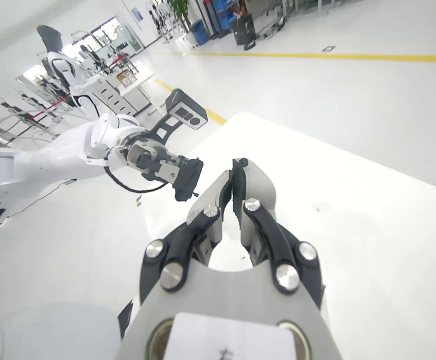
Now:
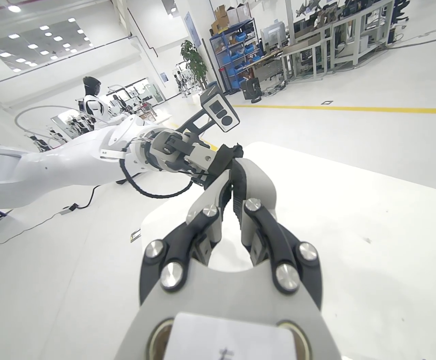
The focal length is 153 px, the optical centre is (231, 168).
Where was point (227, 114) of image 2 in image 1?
[194, 116]
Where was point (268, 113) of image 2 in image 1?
[262, 64]
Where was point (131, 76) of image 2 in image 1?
[96, 14]
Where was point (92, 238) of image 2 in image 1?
[101, 203]
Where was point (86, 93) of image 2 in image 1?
[48, 49]
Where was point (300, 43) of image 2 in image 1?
out of view
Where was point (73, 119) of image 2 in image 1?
[43, 79]
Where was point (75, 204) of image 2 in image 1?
hidden
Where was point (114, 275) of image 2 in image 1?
[128, 232]
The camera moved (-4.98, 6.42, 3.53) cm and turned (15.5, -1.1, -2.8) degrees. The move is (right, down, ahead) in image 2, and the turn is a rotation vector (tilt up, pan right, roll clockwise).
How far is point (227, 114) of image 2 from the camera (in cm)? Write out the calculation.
Same point in image 1: (194, 116)
Lens distortion: small
Corrected for the turn = (194, 116) rotated by (-15.5, 1.1, 2.8) degrees = (200, 158)
Parallax in y = 158 - 114 = 44 px
Pixels from centre = 158 - 168 = -10 px
Depth = (focal length * move down - pixels from centre * move ahead) / parallax = (153 * 6.42 - (-10) * 3.53) / 44 = (982.26 - (-35.3)) / 44 = 1017.56 / 44 = 23.1 cm
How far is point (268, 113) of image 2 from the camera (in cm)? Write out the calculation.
Same point in image 1: (262, 64)
Lens distortion: small
Corrected for the turn = (262, 64) rotated by (-15.5, 1.1, 2.8) degrees = (264, 117)
Parallax in x = 264 - 268 = -4 px, too small to triangulate
Depth ~ 265.1 cm
